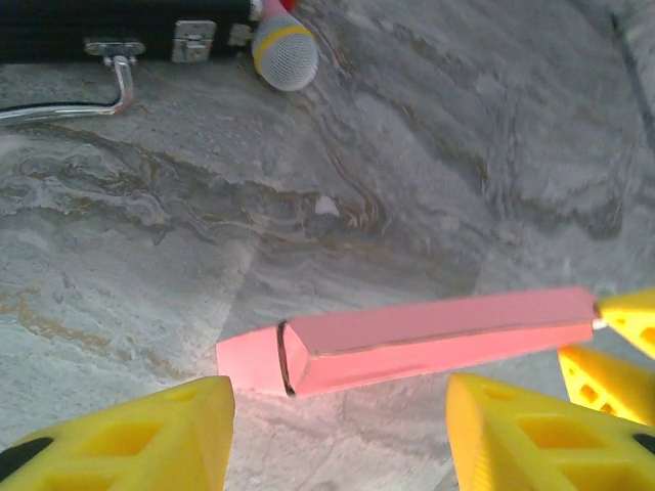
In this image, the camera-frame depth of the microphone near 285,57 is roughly 12.1 in.
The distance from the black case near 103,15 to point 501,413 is 11.4 in.
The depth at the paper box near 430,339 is 6.6 in.
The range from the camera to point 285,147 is 13.1 in.
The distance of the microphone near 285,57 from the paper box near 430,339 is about 9.6 in.
